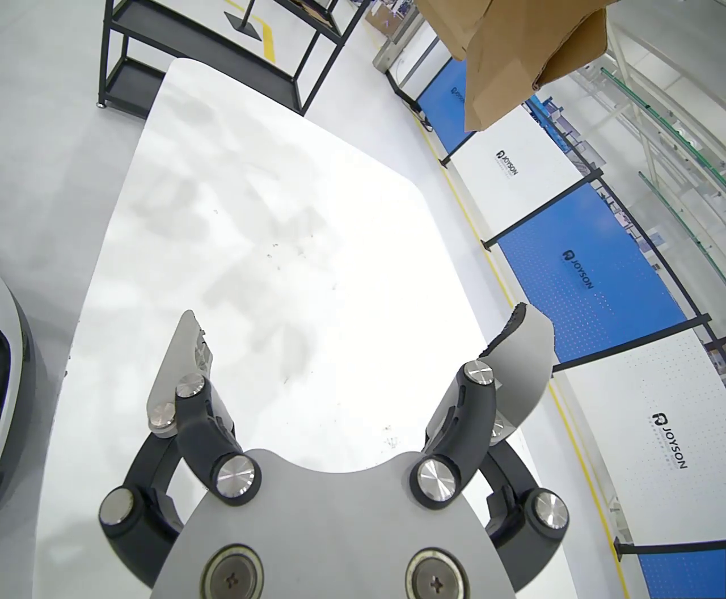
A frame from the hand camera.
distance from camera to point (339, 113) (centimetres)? 215 cm.
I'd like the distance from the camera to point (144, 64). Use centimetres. 103 cm.
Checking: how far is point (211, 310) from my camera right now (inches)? 10 in.
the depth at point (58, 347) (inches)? 25 in.
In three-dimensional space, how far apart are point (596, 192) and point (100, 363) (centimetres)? 329 cm.
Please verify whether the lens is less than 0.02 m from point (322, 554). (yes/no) No.
